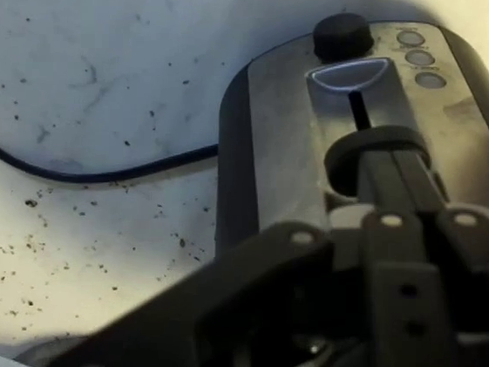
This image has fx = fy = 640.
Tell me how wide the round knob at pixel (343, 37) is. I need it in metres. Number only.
0.028

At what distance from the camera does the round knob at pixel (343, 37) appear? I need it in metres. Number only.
0.301

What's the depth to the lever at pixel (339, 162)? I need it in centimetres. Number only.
22.2

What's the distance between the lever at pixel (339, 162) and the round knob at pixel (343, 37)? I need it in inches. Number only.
3.9

